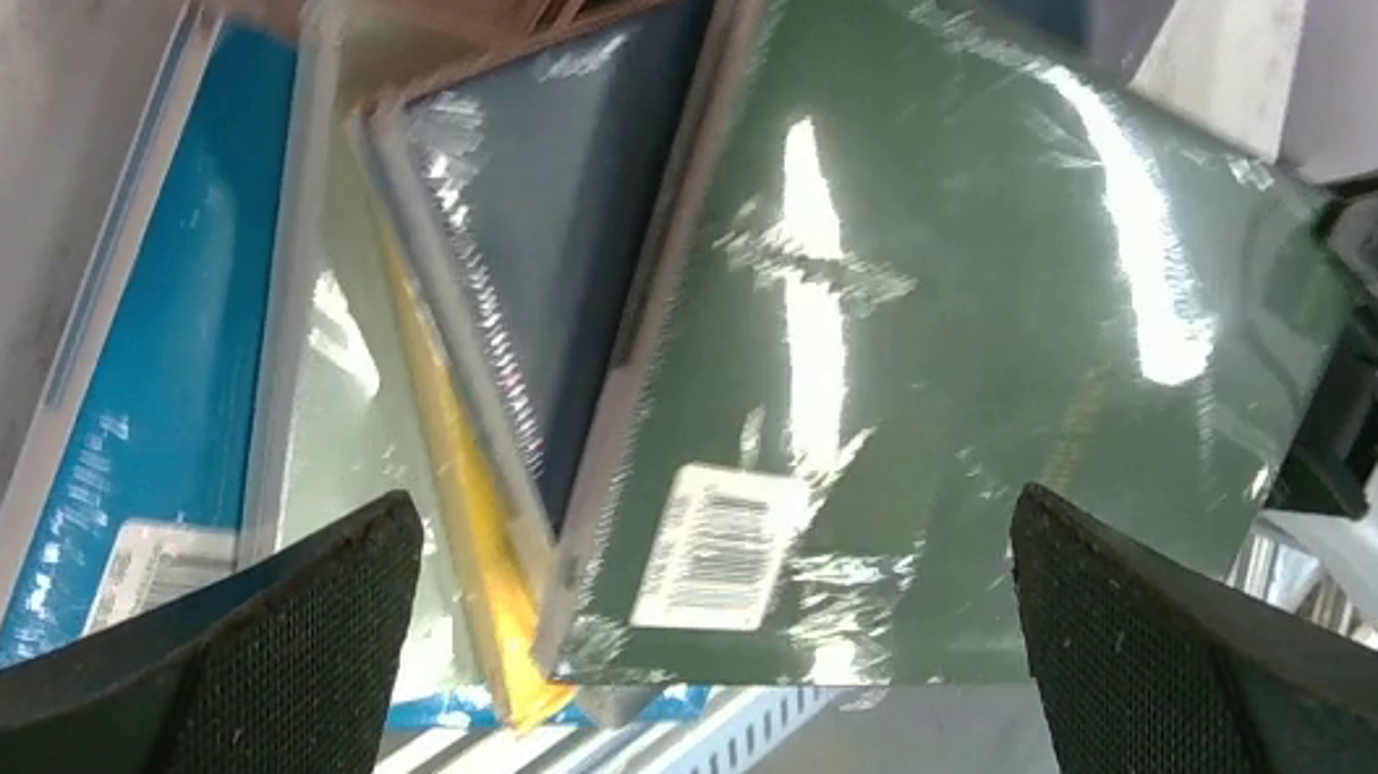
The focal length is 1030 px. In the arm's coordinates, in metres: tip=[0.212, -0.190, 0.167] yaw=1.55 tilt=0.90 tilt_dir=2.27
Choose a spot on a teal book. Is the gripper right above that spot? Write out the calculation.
Teal book: at (955, 273)
Spot straight below the gripper: (501, 401)
Offset right in the image ≈ 0.095 m
Offset up in the image ≈ 0.014 m
Image right, in the arm's axes = (cos(yaw), sin(yaw)) = (cos(1.55), sin(1.55)) = (0.021, 1.000)
Image up, in the arm's axes = (-sin(yaw), cos(yaw)) = (-1.000, 0.021)
Move = offset right × image right + offset up × image up = 0.095 × (0.021, 1.000) + 0.014 × (-1.000, 0.021) = (-0.012, 0.095) m
Target = tip + move = (0.212, -0.190) + (-0.012, 0.095) = (0.200, -0.095) m
Length of the move = √((-0.012)² + 0.095²) = 0.096 m
Lined up (within 0.02 m)? 0.096 ≥ 0.02, so no
